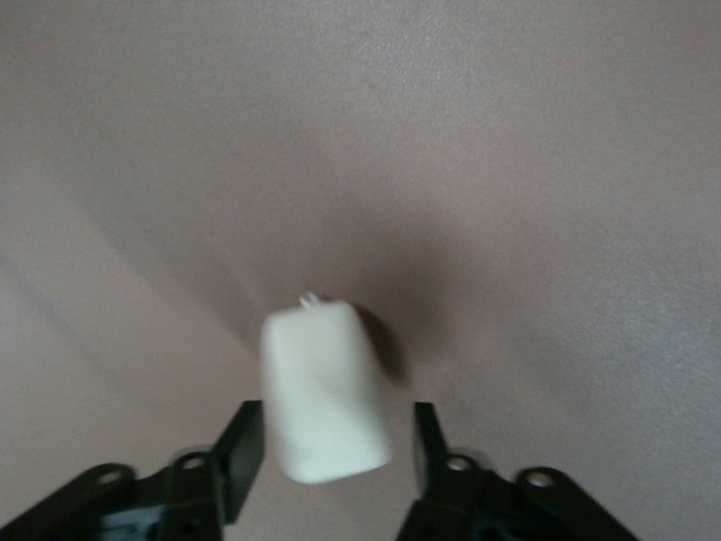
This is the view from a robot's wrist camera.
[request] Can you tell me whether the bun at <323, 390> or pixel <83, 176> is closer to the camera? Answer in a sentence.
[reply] Between the bun at <323, 390> and pixel <83, 176>, the lens is nearest to the bun at <323, 390>.
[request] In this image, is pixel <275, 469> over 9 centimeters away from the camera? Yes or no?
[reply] Yes.
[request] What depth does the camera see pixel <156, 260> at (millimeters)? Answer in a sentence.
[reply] The range from the camera to pixel <156, 260> is 191 millimeters.
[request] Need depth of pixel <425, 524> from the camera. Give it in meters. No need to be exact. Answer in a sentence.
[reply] Looking through the camera, pixel <425, 524> is about 0.09 meters away.
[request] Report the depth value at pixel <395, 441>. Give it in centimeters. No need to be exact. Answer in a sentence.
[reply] The camera sees pixel <395, 441> at a depth of 19 centimeters.
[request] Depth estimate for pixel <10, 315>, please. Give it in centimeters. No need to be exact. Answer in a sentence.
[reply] The camera is separated from pixel <10, 315> by 22 centimeters.
